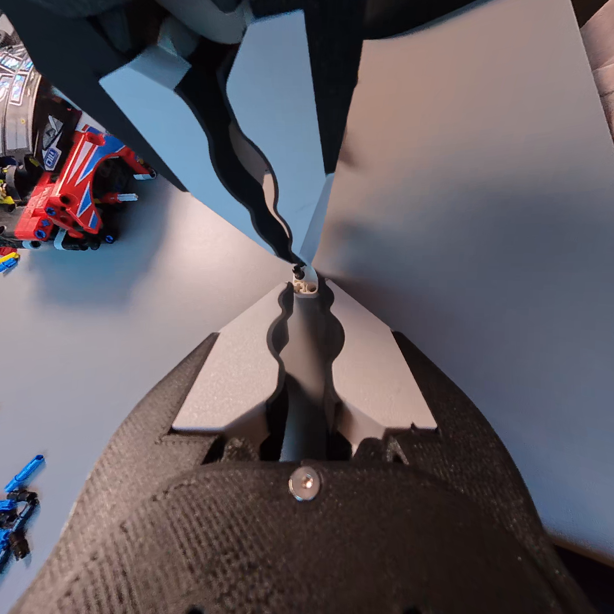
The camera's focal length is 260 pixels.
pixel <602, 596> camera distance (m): 0.09
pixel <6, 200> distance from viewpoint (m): 0.17
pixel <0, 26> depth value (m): 0.37
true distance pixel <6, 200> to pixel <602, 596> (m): 0.35
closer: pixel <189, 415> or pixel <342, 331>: pixel <189, 415>
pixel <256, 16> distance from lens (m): 0.06
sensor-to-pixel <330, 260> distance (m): 0.16
